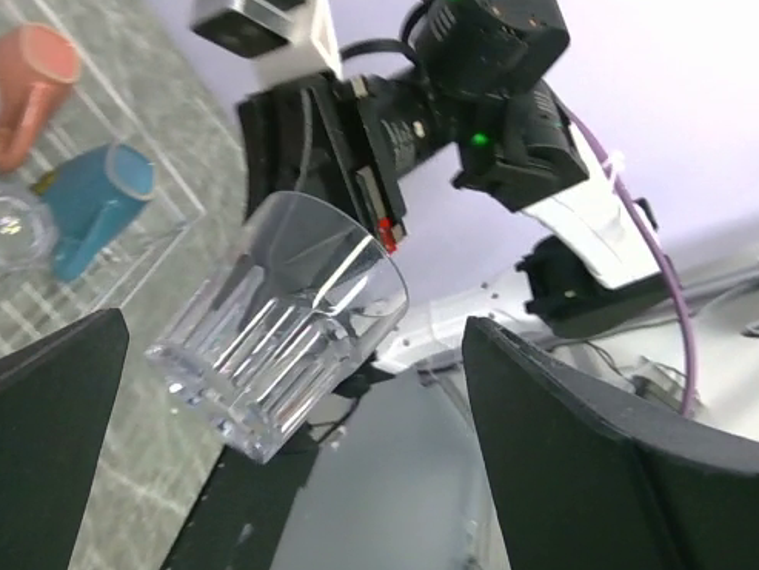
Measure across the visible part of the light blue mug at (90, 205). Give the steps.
Actual span ≈ 7.9 cm
Endpoints: (53, 170), (119, 233)
Span in the image = √((119 - 53)² + (233 - 170)²) = 91 px
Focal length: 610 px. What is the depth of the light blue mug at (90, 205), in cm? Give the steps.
Distance from the camera = focal length · actual span / span in the image = 610 · 7.9 / 91 = 53.0 cm
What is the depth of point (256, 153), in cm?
31.1
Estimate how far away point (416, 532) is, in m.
0.90
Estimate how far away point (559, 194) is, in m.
0.42
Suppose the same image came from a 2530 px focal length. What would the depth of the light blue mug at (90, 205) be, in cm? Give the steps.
Distance from the camera = focal length · actual span / span in the image = 2530 · 7.9 / 91 = 219.6 cm
